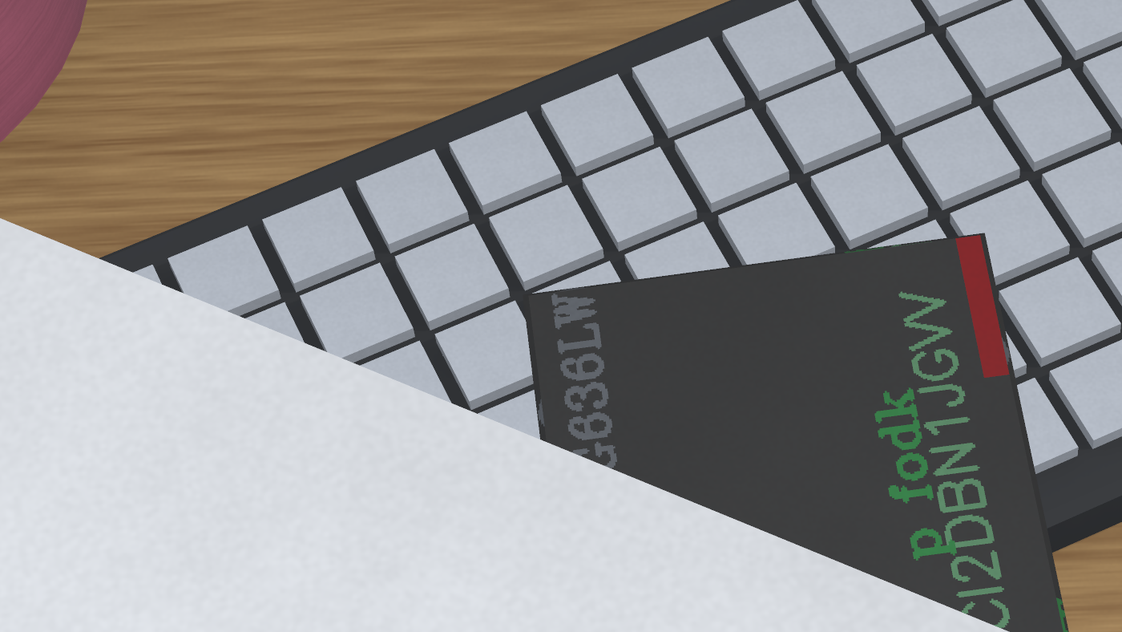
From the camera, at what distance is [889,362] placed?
465 millimetres

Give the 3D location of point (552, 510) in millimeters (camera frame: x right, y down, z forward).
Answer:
(-1, 15, 263)

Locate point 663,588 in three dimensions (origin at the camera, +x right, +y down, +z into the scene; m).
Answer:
(0.008, 0.020, 0.258)

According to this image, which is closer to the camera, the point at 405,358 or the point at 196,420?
the point at 196,420

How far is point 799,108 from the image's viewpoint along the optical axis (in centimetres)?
65.4

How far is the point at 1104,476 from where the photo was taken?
61.0 cm

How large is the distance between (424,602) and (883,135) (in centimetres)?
40.4

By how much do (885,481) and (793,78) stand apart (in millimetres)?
213

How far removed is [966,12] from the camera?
66.6 centimetres

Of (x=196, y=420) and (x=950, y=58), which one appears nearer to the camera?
(x=196, y=420)

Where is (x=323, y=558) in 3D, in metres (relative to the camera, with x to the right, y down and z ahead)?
(-0.018, 0.018, 0.262)

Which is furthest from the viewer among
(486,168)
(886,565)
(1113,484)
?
(486,168)

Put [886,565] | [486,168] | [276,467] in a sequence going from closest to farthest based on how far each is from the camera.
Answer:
1. [276,467]
2. [886,565]
3. [486,168]

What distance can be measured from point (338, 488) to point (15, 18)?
0.420m

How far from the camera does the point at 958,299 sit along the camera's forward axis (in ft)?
1.541

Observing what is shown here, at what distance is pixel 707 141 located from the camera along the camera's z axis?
2.138ft

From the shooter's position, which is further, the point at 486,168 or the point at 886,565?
the point at 486,168

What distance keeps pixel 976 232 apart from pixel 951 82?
0.113ft

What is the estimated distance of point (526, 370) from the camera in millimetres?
628

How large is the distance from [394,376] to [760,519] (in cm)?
18.5

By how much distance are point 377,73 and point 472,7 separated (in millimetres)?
24

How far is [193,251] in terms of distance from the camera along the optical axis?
25.49 inches

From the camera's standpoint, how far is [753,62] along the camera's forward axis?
26.01 inches
